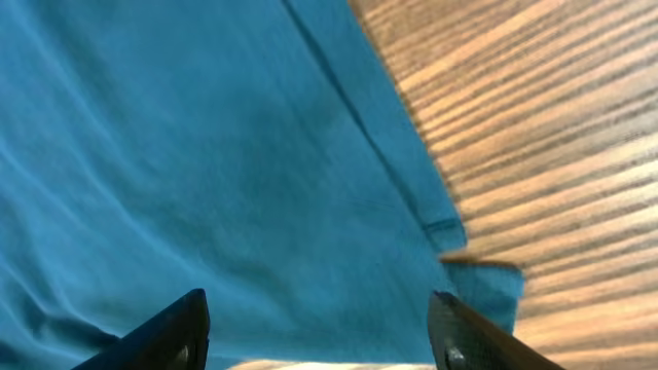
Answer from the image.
distance gripper fingertips→the blue cloth seen at <218, 170>? Report lengths in inches. Answer in JSON.
Answer: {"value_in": 3.4}
